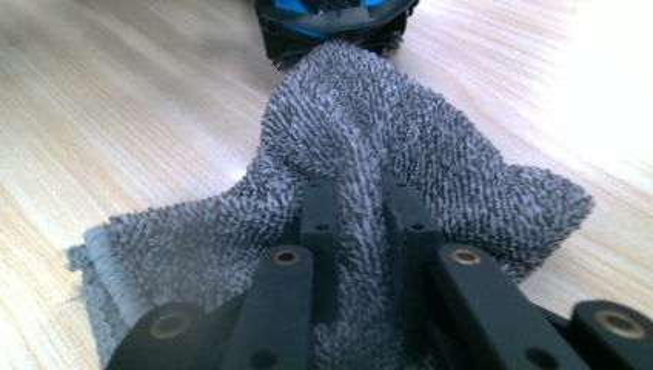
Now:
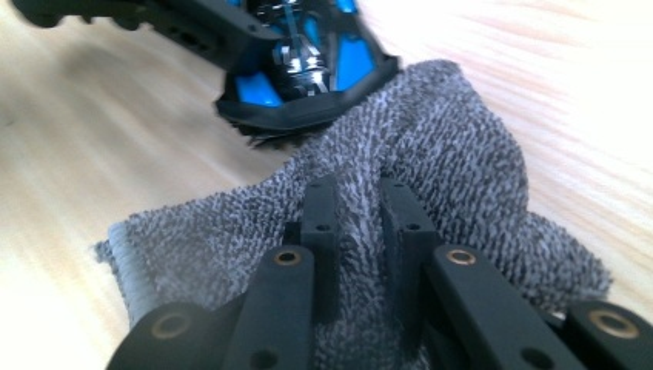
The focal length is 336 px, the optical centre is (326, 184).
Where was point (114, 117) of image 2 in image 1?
[130, 41]
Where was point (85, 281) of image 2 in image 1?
[116, 182]
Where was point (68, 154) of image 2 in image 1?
[83, 72]
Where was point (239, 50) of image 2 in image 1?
moved
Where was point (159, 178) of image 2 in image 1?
[184, 93]
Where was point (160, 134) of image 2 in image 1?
[182, 56]
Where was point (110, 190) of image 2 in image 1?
[133, 104]
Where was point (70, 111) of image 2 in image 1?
[80, 34]
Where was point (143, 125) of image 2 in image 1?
[163, 48]
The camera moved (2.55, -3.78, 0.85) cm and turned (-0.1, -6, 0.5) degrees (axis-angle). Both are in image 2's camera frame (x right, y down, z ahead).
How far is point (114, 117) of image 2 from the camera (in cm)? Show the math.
Match in image 1: (130, 41)
Lens distortion: small
Corrected for the turn = (130, 41) rotated by (0.1, 6, -0.5) degrees = (173, 49)
Parallax in y = 49 - 117 = -68 px
Pixels from centre = 49 - 184 = -135 px
Depth = (focal length * move down - pixels from centre * move ahead) / parallax = (336 * (-3.78) - (-135) * 0.85) / (-68) = (-1270.08 - (-114.75)) / (-68) = -1155.33 / (-68) = 17.0 cm
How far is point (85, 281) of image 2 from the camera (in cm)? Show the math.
Match in image 1: (116, 182)
Lens distortion: small
Corrected for the turn = (116, 182) rotated by (0.1, 6, -0.5) degrees = (162, 183)
Parallax in y = 183 - 281 = -98 px
Pixels from centre = 183 - 184 = -1 px
Depth = (focal length * move down - pixels from centre * move ahead) / parallax = (336 * (-3.78) - (-1) * 0.85) / (-98) = (-1270.08 - (-0.85)) / (-98) = -1269.23 / (-98) = 13.0 cm
